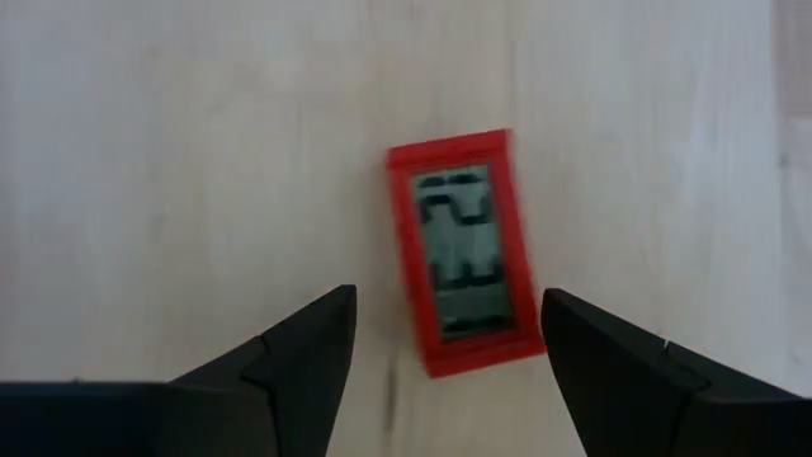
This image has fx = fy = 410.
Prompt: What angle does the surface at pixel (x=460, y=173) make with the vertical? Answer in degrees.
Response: 87°

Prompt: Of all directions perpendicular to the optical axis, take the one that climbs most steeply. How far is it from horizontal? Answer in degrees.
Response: 8°

